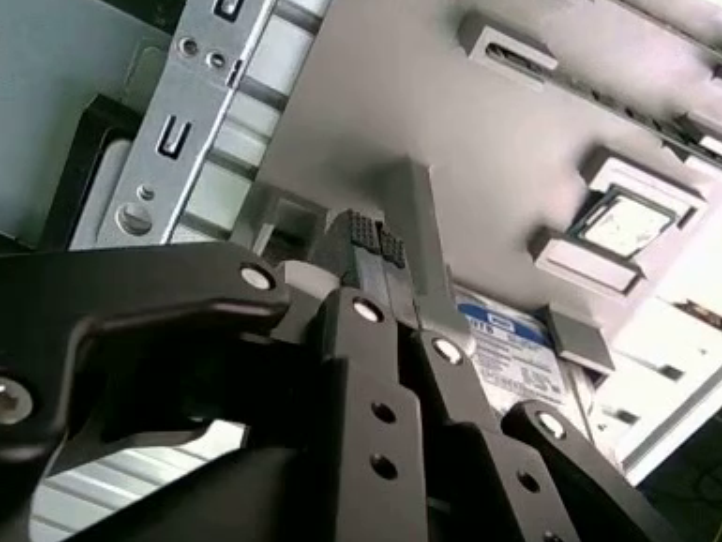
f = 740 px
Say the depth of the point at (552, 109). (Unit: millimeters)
353 millimeters

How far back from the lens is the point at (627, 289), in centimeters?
39.1 centimeters

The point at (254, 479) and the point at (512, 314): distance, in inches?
12.8 inches

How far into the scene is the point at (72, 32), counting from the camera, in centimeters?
18.5 centimeters

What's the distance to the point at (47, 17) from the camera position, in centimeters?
18.3 centimeters

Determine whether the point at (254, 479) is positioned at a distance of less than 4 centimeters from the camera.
no

